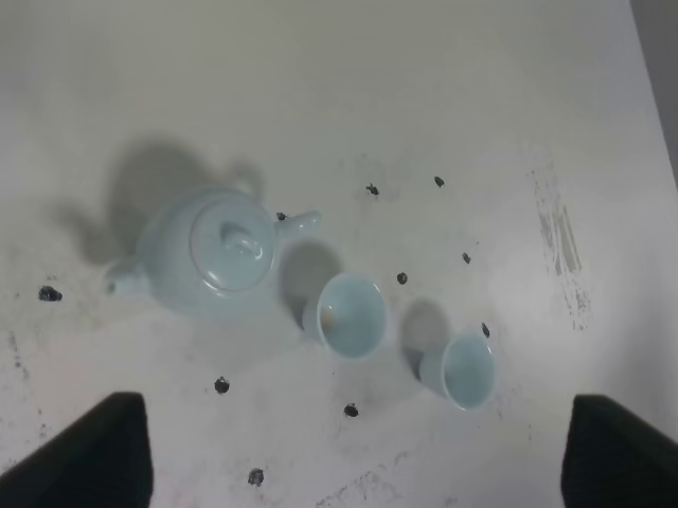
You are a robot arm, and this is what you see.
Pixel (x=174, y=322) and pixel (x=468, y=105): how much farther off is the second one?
0.191 m
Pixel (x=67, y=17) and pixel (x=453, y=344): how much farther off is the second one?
0.113 m
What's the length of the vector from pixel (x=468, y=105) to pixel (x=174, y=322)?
0.332 m
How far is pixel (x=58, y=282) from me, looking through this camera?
0.343 m
